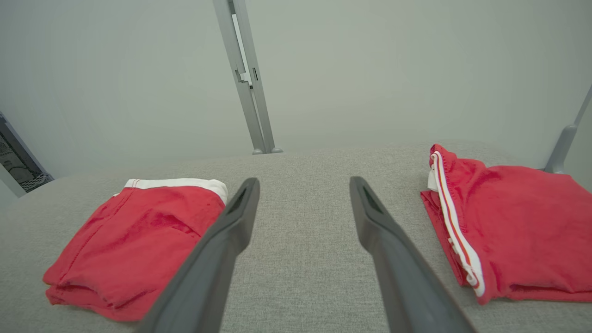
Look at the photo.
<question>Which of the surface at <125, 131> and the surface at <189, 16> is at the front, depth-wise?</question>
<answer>surface at <189, 16></answer>
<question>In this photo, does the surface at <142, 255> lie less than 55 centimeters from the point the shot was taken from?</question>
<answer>yes</answer>
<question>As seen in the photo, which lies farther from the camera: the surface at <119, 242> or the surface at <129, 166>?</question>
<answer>surface at <129, 166></answer>
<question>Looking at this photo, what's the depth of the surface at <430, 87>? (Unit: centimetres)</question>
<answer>64.2</answer>
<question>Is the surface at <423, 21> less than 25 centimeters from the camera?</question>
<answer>no</answer>
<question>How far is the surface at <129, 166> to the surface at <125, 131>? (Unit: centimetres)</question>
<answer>38.4</answer>
